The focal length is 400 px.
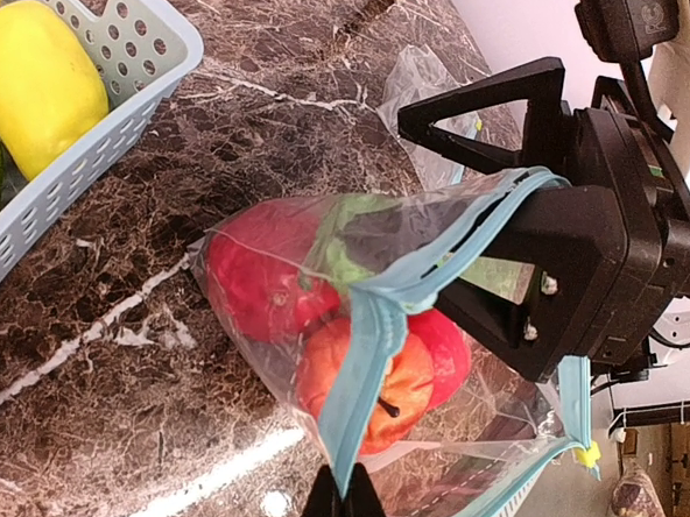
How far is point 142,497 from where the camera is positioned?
0.160 meters

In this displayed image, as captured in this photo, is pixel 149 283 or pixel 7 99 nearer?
pixel 7 99

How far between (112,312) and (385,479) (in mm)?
213

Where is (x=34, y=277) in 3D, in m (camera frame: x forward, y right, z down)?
(0.155, -0.153, 0.009)

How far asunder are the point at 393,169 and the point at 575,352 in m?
0.271

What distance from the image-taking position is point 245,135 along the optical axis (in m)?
0.258

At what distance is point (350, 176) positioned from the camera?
31.2 centimetres

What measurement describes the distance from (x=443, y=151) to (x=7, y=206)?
0.176m

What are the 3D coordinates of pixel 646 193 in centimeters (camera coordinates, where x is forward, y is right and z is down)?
(8.2, 7.7, -1.7)

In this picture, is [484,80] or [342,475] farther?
[484,80]

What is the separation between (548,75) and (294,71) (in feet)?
0.734

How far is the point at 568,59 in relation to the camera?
569 mm

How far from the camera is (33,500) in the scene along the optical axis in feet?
0.407

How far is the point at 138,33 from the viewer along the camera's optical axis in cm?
15.1

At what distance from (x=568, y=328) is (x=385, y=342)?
5.1cm

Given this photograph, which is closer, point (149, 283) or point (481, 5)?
point (149, 283)

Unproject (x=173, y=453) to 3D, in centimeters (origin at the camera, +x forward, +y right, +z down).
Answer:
(17.8, -8.9, 10.1)

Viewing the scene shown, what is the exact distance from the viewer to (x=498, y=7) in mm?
624

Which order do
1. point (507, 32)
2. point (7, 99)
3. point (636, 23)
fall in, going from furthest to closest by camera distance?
point (507, 32) → point (7, 99) → point (636, 23)

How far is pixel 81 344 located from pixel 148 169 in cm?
10.5

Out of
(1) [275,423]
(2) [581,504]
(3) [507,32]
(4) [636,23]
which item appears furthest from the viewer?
(3) [507,32]

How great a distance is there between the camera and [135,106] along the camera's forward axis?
0.419 feet

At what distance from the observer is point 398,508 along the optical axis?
259 millimetres
